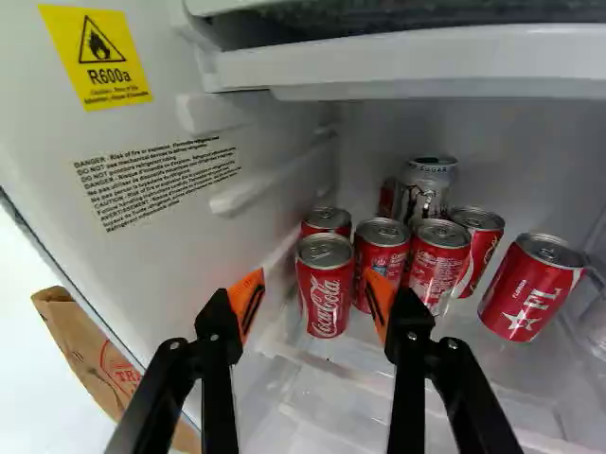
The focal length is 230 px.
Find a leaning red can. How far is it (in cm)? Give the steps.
Position in the image: (527, 291)
Endpoints: (497, 334), (560, 238)
Apparent size = √((560 − 497)² + (334 − 238)²) = 115 px
True size ≈ 11.1 cm
Depth = focal length × true size ÷ apparent size = 230 × 11.1 ÷ 115 = 22.2 cm
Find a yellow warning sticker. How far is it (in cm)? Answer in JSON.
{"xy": [98, 57], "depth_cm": 8.3}
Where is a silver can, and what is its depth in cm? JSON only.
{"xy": [429, 194], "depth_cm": 25.4}
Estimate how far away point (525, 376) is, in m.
0.324
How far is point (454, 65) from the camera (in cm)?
8.5
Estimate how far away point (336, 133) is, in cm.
34.4
